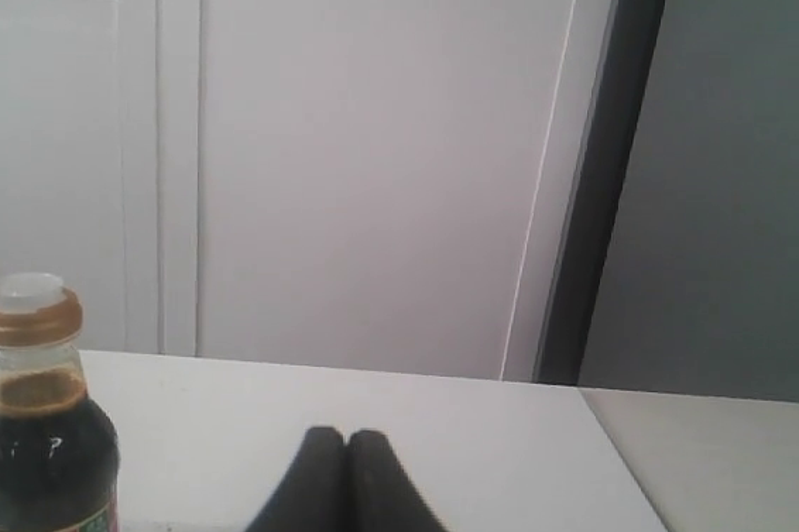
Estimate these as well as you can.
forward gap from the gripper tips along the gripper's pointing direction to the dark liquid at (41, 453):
15.9 cm
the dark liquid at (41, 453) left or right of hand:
left
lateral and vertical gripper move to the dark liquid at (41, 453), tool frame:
left: 12.8 cm, then down: 9.8 cm
